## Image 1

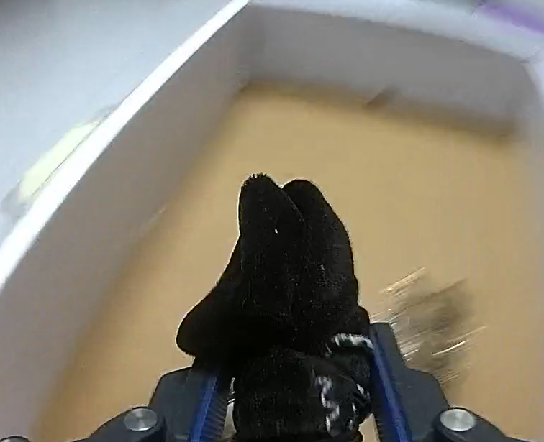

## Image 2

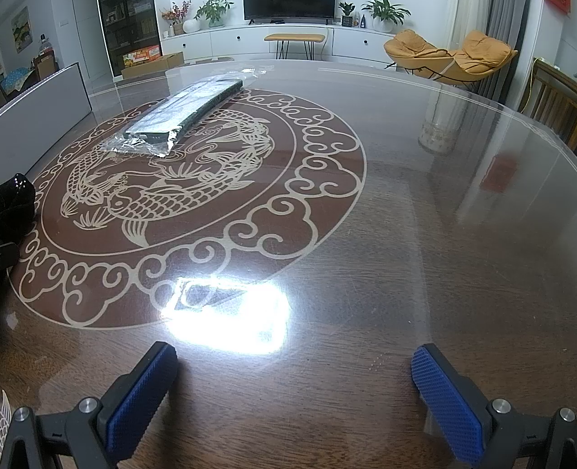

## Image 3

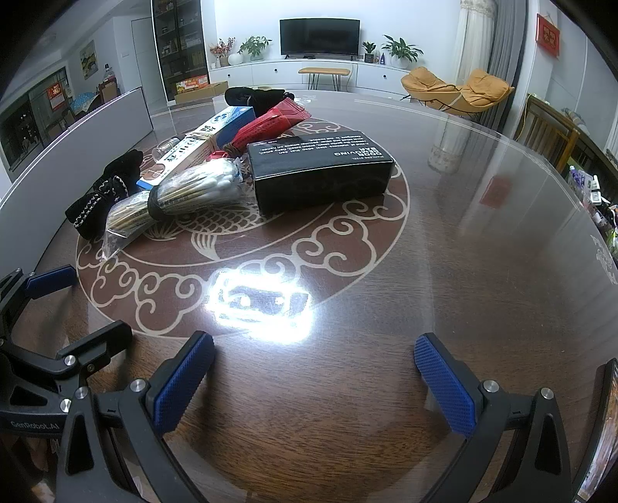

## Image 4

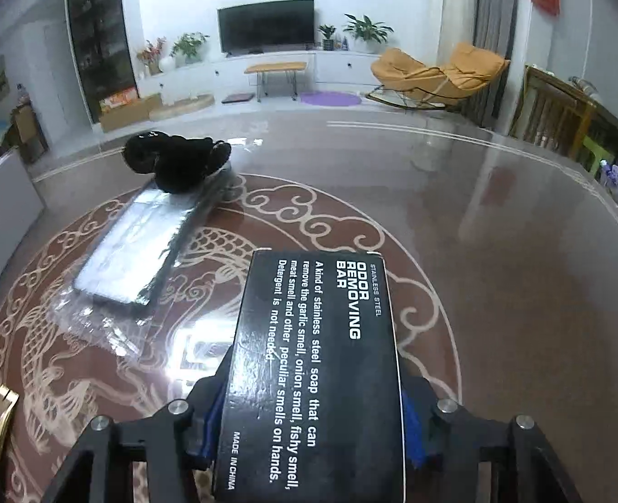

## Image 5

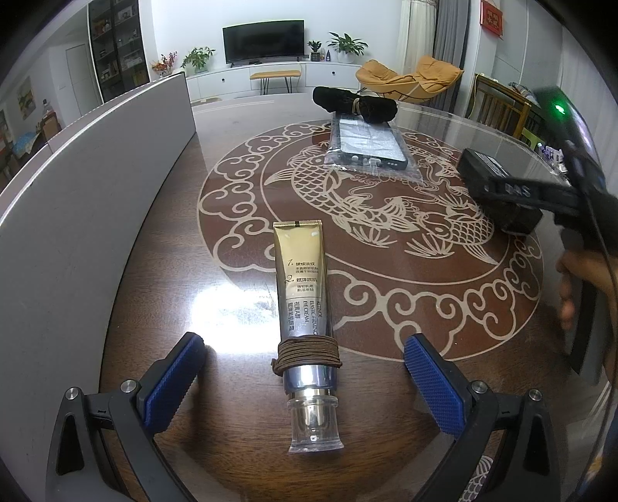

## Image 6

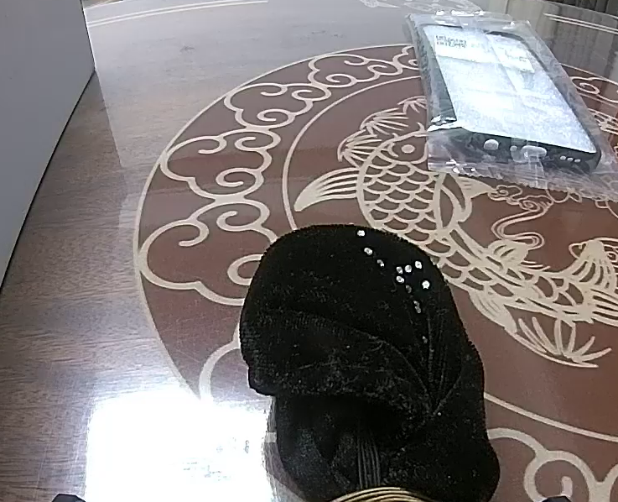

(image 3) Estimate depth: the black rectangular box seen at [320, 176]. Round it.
17 centimetres.
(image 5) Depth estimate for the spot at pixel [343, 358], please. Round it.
8 centimetres.
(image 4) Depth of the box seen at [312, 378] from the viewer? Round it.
9 centimetres.
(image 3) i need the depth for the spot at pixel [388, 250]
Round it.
16 centimetres.
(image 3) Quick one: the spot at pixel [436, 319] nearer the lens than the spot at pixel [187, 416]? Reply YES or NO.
NO.
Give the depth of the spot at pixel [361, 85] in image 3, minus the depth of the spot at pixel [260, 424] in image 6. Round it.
200 centimetres.
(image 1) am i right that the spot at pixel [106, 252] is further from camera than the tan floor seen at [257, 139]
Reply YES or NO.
NO.
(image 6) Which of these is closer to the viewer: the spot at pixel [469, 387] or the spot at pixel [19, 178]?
The spot at pixel [469, 387].
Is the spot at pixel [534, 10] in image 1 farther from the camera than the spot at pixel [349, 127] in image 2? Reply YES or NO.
YES.
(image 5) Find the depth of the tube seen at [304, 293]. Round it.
9 centimetres.
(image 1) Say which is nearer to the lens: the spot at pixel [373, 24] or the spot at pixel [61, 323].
The spot at pixel [61, 323].
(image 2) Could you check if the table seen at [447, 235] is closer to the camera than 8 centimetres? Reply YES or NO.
NO.
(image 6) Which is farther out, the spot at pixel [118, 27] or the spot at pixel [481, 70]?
The spot at pixel [118, 27].
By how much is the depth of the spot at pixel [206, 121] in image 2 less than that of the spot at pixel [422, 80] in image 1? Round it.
12 centimetres.
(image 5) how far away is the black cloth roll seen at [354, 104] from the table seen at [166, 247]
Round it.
22 centimetres.
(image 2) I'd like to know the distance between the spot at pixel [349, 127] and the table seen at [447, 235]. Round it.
16 centimetres.
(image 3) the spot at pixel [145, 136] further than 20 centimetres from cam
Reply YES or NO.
YES.
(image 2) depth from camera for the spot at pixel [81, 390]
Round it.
10 centimetres.
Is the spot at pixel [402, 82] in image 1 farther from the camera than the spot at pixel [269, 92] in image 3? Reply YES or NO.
YES.
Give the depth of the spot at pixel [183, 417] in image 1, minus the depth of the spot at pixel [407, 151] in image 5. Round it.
-10 centimetres.
